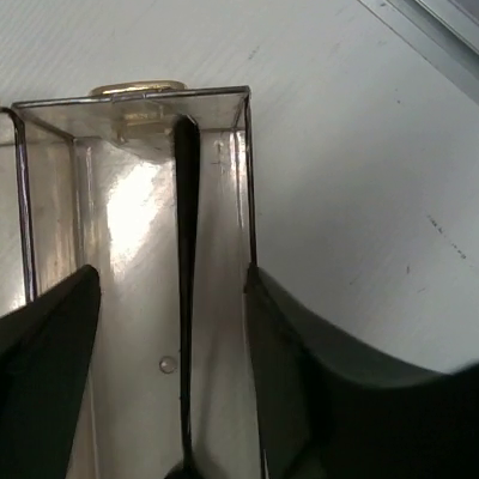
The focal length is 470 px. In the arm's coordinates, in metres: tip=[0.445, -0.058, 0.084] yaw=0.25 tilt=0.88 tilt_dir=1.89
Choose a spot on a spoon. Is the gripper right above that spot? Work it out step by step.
Spoon: at (188, 279)
Going straight down, the gripper lands at: (190, 260)
Offset right in the image ≈ -0.001 m
Offset up in the image ≈ -0.009 m
Image right, in the arm's axes = (cos(yaw), sin(yaw)) = (cos(0.25), sin(0.25)) = (0.969, 0.247)
Image up, in the arm's axes = (-sin(yaw), cos(yaw)) = (-0.247, 0.969)
Move = offset right * image right + offset up * image up = -0.001 * (0.969, 0.247) + (-0.009) * (-0.247, 0.969) = (0.001, -0.009) m
Target = tip + move = (0.445, -0.058) + (0.001, -0.009) = (0.446, -0.067) m
Length of the move = sqrt(0.001^2 + (-0.009)^2) = 0.009 m
Lined up (within 0.02 m)? 0.009 < 0.02, so yes
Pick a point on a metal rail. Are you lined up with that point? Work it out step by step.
Metal rail: at (431, 29)
Going straight down, the gripper lands at: (190, 260)
Offset right in the image ≈ 0.111 m
Offset up in the image ≈ 0.107 m
Image right, in the arm's axes = (cos(yaw), sin(yaw)) = (cos(0.25), sin(0.25)) = (0.969, 0.247)
Image up, in the arm's axes = (-sin(yaw), cos(yaw)) = (-0.247, 0.969)
Move = offset right * image right + offset up * image up = 0.111 * (0.969, 0.247) + 0.107 * (-0.247, 0.969) = (0.081, 0.131) m
Target = tip + move = (0.445, -0.058) + (0.081, 0.131) = (0.526, 0.073) m
Length of the move = sqrt(0.081^2 + 0.131^2) = 0.154 m
Lined up (within 0.02 m)? 0.154 >= 0.02, so no
